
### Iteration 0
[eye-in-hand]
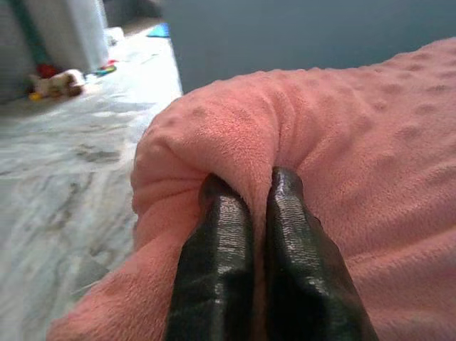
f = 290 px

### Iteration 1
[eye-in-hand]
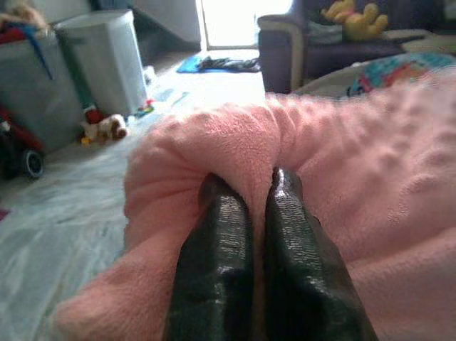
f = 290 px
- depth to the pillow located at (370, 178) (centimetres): 10.8
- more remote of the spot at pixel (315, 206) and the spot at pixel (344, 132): spot at pixel (344, 132)
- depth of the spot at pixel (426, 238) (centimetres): 8.4
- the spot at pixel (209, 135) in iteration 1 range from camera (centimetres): 9.5
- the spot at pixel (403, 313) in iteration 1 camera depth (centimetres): 7.3
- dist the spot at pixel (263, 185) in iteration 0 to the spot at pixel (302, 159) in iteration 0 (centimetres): 3.9
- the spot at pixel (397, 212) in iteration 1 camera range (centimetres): 9.1
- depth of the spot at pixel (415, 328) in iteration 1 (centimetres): 7.1
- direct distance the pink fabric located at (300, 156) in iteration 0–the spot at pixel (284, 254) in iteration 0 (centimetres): 5.7
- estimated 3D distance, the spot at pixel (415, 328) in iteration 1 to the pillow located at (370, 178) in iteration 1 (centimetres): 5.2
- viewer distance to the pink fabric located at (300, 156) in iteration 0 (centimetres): 11.0
